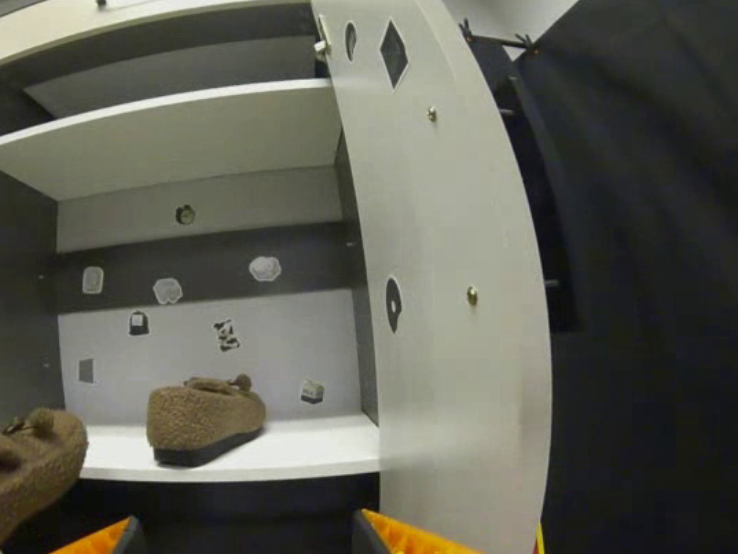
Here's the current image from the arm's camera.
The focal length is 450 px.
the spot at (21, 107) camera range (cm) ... 50.3
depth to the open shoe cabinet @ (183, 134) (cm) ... 53.3
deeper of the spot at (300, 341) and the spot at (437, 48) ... spot at (300, 341)
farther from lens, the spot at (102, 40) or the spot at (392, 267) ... spot at (102, 40)
